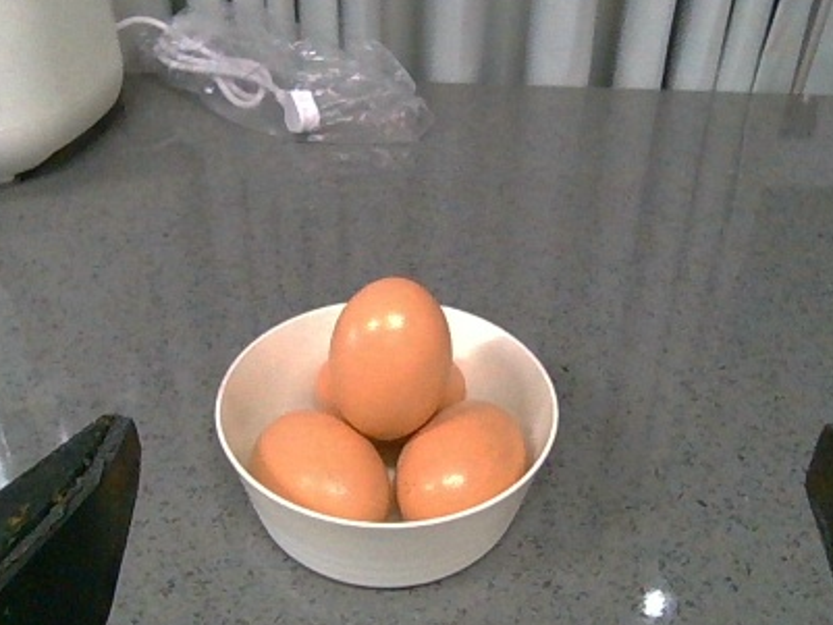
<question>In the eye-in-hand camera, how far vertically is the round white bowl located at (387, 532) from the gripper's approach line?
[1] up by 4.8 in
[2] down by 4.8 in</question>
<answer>[2]</answer>
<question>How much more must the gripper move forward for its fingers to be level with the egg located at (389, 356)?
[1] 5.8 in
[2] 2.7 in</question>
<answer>[1]</answer>
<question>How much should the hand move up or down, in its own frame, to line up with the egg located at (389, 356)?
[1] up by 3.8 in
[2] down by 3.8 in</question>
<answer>[2]</answer>
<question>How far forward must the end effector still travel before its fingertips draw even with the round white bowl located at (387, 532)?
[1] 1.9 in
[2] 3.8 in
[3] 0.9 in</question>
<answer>[2]</answer>
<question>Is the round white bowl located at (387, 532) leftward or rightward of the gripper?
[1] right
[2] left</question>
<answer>[2]</answer>
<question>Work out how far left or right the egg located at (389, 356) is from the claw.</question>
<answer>left by 0.4 in</answer>
